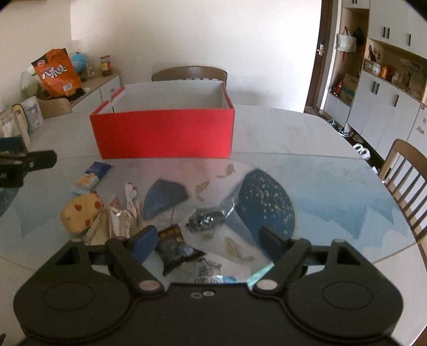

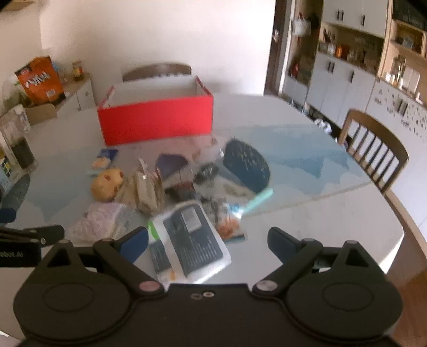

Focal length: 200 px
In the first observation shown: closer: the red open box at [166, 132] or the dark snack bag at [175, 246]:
dark snack bag
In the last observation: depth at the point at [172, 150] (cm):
45
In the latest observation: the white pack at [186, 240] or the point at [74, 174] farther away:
point at [74, 174]
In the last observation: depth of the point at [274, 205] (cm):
35
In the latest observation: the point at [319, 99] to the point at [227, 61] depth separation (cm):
97
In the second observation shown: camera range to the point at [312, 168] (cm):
44
